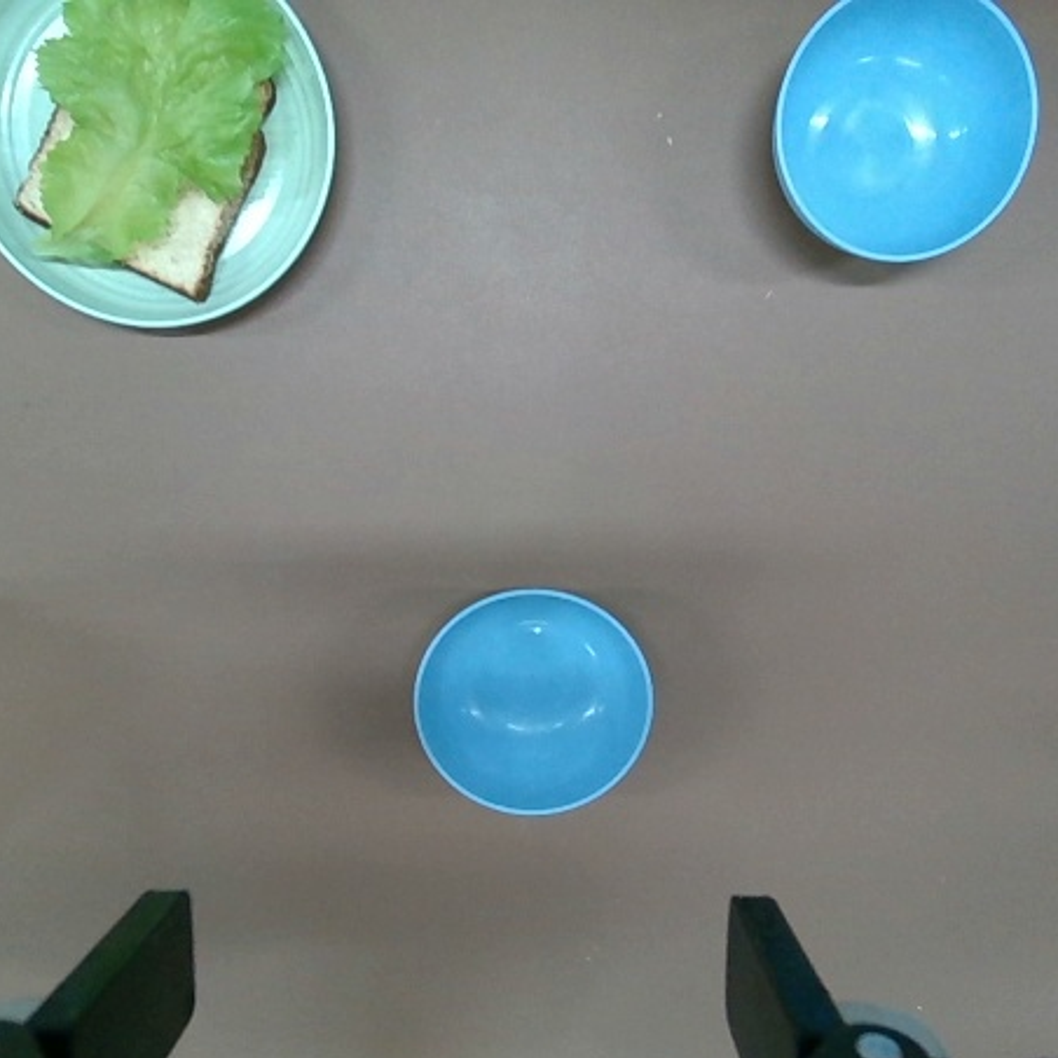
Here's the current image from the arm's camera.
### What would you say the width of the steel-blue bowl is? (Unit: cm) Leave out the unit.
13.8

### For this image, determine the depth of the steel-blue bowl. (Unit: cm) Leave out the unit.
55.5

